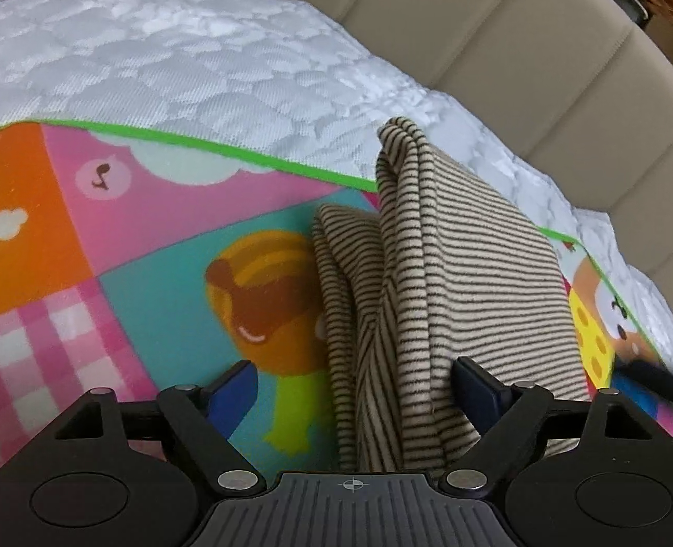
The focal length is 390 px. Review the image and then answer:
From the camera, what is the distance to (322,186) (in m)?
0.260

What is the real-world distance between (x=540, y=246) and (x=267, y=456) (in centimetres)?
17.8

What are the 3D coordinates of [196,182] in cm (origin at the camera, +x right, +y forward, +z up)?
(-8.1, 20.7, 5.2)

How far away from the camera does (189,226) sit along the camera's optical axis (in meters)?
0.189

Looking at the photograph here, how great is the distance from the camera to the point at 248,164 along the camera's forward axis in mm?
237

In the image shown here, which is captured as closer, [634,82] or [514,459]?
[514,459]

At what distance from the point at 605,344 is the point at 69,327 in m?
0.467

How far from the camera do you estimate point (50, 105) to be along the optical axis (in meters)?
0.194

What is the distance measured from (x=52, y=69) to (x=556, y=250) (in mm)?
539

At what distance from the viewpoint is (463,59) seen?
0.511 metres

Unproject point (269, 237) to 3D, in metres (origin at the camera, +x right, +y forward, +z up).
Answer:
(-0.037, 0.211, 0.020)

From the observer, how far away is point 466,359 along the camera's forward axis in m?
0.129

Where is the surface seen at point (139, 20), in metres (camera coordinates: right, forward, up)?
(-0.207, 0.299, 0.261)

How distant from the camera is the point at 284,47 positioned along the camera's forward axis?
394mm

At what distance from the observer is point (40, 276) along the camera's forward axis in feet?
0.430

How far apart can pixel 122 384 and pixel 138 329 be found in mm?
26

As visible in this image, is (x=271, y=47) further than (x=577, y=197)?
No

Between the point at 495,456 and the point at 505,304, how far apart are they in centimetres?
10.7

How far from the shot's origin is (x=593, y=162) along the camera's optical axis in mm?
522

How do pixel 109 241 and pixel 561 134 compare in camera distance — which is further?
pixel 561 134

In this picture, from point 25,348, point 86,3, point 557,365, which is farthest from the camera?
point 86,3

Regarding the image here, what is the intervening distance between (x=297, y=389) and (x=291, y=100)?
0.262m

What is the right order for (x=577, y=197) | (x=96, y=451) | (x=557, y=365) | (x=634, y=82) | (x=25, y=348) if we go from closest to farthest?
(x=96, y=451), (x=25, y=348), (x=557, y=365), (x=634, y=82), (x=577, y=197)
